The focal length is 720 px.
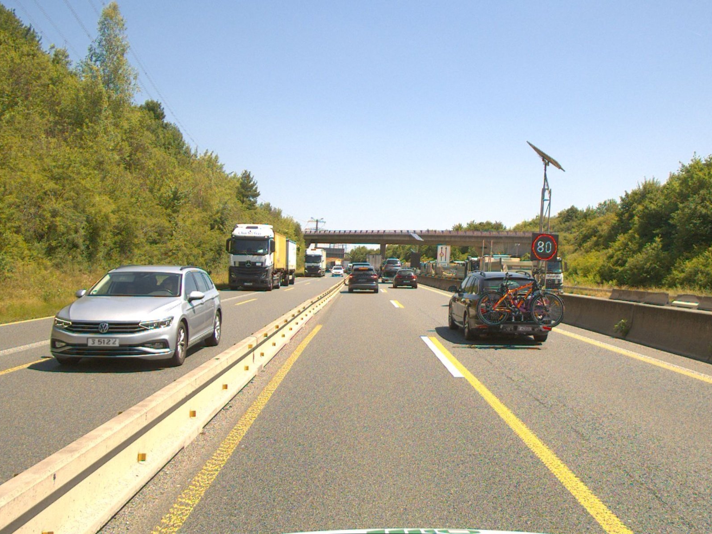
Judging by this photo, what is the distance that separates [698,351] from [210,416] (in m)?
9.69

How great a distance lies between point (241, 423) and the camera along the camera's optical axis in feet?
23.1

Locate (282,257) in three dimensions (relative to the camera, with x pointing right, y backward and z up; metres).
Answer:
(-5.15, -50.64, 0.62)

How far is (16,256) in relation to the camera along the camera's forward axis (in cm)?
2686

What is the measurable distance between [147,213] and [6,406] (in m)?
32.4

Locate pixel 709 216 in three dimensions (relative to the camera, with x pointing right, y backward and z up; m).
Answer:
(33.48, -66.72, 4.59)

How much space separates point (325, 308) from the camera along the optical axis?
85.6ft

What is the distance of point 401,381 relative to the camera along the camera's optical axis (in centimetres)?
980

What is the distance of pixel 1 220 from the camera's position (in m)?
26.2

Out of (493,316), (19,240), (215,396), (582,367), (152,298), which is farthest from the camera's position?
(19,240)

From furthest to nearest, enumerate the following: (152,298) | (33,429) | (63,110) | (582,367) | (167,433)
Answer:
(63,110), (152,298), (582,367), (33,429), (167,433)

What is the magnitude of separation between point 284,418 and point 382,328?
430 inches

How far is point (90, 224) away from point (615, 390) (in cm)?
2865

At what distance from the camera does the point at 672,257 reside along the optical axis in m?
69.4

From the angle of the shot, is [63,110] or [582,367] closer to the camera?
[582,367]

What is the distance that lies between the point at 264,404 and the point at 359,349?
543cm

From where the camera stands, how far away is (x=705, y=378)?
10019 mm

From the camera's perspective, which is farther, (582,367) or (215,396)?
(582,367)

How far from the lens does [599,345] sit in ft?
47.7

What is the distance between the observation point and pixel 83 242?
32295 mm

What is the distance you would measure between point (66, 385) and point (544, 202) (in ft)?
81.3

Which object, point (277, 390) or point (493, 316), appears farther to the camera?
point (493, 316)

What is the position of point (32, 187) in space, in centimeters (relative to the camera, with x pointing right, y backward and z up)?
(-1257, -2842, 296)
